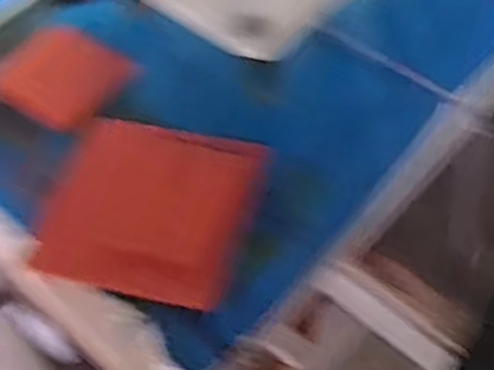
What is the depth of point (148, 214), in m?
0.527
